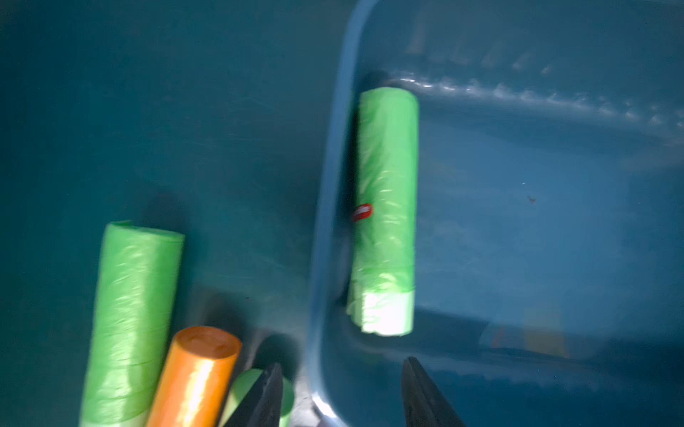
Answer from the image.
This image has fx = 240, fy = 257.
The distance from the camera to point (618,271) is 0.197 m.
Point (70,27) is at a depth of 0.190 m.
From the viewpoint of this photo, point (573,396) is 0.192 m away.
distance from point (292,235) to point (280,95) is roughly 0.106 m
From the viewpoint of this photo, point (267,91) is 0.192 m away.
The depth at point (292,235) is 0.193 m.
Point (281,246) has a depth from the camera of 0.193 m.
